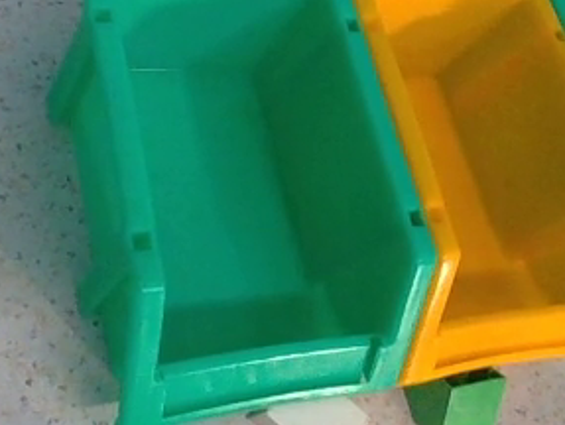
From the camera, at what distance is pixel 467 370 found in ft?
1.155

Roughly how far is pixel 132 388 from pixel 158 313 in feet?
0.104

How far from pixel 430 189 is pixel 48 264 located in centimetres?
15.7

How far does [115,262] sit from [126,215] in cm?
2.0

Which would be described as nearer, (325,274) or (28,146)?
(28,146)

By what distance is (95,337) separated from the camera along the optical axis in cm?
30.7

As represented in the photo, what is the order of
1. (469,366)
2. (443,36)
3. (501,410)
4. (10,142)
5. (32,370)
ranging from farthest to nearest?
(443,36), (501,410), (469,366), (10,142), (32,370)

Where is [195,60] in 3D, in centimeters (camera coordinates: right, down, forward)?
(-4.2, -7.4, 37.0)

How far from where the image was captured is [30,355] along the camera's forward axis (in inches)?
11.51

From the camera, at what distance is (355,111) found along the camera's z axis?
325 millimetres

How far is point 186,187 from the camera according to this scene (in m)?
0.351

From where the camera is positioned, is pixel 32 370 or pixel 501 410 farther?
pixel 501 410

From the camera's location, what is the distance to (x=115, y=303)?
28.0 cm

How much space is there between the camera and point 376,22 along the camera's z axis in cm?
33.8

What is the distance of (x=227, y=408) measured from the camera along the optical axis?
0.287m

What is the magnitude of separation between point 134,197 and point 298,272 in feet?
0.412

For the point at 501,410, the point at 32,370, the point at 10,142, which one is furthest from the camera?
the point at 501,410

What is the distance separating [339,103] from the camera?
335 millimetres

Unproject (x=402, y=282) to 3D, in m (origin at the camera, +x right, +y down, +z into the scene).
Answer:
(0.044, 0.026, 0.303)

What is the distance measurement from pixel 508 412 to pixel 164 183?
19.9cm

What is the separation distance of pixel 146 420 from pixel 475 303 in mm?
199

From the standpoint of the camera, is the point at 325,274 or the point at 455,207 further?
the point at 455,207

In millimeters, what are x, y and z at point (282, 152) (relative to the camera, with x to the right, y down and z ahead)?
(-1, -29, 376)
